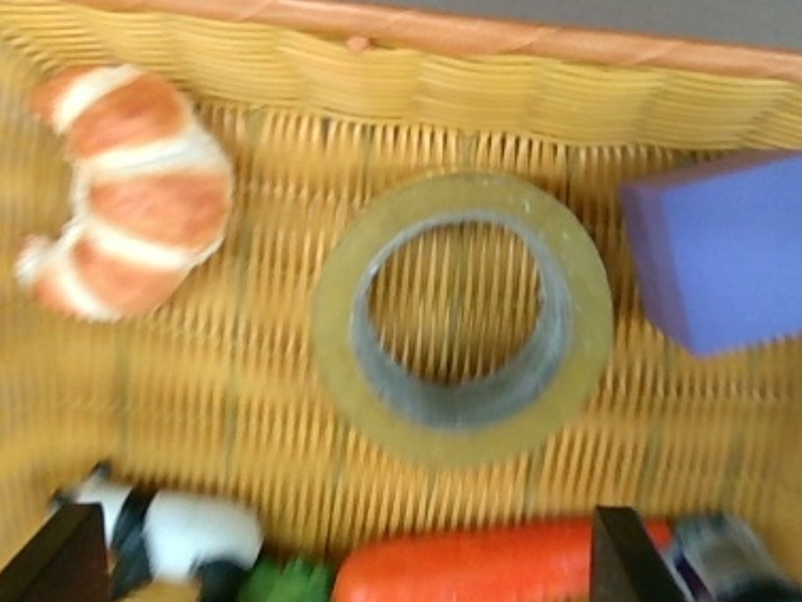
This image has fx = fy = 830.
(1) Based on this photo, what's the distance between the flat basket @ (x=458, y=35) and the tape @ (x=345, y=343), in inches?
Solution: Straight line: 4.7 inches.
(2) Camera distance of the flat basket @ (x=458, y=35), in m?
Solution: 0.281 metres.
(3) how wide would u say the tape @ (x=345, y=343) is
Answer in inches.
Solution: Around 4.4 inches across.
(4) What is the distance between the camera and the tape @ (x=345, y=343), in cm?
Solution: Estimated at 31.2 centimetres.
